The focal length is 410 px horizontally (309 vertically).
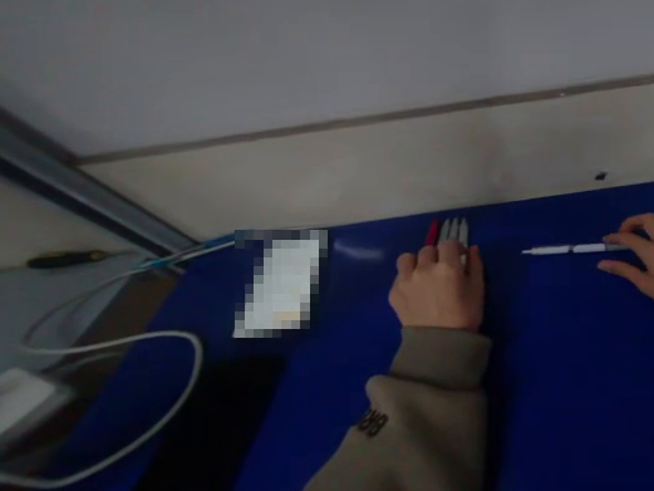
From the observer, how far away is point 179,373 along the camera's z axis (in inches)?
21.44

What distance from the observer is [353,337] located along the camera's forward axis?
47.9cm

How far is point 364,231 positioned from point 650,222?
1.186 ft

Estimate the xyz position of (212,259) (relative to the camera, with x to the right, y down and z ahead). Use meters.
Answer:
(-0.136, 0.018, 0.693)

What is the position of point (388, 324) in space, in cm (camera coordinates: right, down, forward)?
(6.3, 10.9, 47.2)

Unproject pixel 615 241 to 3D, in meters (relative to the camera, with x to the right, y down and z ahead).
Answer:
(0.276, 0.008, 0.357)

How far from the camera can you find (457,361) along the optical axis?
35.4 cm

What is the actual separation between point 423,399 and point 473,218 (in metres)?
0.284

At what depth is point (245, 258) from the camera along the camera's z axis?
2.170 ft

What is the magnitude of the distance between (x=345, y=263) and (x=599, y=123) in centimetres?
37.9

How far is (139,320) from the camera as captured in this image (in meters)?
0.644

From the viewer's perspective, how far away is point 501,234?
463 millimetres

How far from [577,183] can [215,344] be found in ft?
1.518

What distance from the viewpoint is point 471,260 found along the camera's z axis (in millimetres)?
416

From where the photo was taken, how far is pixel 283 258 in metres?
0.626

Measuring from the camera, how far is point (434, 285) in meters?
0.373
